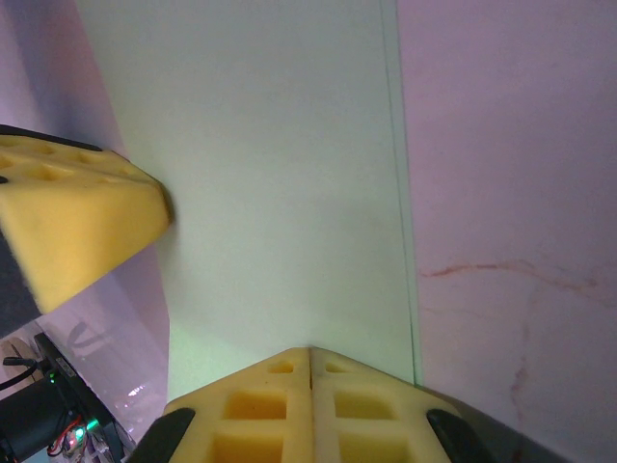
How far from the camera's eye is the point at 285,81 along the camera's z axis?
0.070 metres

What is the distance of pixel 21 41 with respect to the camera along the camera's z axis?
0.156 meters

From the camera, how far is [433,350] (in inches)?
2.68

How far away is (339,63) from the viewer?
0.061 metres

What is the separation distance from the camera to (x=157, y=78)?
98mm

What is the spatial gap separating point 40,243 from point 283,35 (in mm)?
77

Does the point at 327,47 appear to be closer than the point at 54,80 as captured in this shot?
Yes

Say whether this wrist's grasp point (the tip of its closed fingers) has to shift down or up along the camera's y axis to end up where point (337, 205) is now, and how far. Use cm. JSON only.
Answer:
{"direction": "up", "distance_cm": 3.8}

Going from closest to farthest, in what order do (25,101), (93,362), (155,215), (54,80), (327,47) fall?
(327,47) < (155,215) < (54,80) < (25,101) < (93,362)

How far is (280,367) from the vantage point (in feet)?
0.267

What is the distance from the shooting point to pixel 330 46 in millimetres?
61

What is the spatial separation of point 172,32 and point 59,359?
0.427 m

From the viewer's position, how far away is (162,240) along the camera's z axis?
0.428 ft

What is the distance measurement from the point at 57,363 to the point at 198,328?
36.0 cm

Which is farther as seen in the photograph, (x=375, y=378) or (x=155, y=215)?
(x=155, y=215)

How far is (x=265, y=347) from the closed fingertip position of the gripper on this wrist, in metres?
0.019

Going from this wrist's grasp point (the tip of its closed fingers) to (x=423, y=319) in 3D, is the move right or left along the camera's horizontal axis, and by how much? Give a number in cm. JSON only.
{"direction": "right", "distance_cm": 1.9}

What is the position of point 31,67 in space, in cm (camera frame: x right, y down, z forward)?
(-11.7, -7.0, 15.9)

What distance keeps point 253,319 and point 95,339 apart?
20.8 centimetres

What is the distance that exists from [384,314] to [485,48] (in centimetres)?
4.7

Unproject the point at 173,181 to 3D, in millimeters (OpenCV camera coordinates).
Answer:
(-39, -15, 111)

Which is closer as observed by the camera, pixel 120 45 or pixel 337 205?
pixel 337 205

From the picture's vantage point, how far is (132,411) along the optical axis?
0.261m

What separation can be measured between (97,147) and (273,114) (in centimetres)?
8.8

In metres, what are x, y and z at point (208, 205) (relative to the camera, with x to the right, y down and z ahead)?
(-0.026, -0.007, 0.102)

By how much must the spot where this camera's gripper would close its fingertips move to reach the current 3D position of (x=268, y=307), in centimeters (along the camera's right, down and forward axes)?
(-1.1, -1.4, 0.5)

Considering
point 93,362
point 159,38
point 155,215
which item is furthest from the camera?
point 93,362
